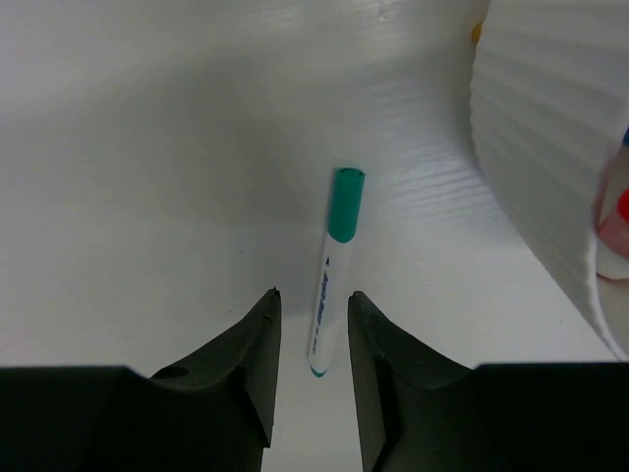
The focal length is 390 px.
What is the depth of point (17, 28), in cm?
13.2
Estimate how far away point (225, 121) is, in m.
0.15
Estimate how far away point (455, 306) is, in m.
0.20
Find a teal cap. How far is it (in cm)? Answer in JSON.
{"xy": [348, 179], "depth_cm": 15.8}
